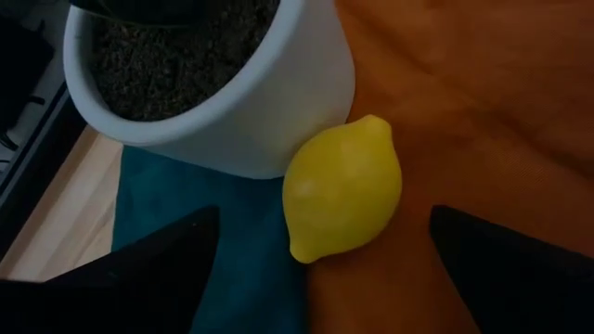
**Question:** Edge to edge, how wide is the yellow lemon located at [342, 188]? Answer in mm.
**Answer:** 45 mm.

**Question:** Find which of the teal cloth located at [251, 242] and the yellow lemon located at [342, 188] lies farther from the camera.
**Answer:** The teal cloth.

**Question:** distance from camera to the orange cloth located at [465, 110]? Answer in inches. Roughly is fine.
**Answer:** 5 in.

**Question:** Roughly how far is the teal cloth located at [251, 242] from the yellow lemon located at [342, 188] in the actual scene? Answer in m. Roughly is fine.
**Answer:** 0.06 m.

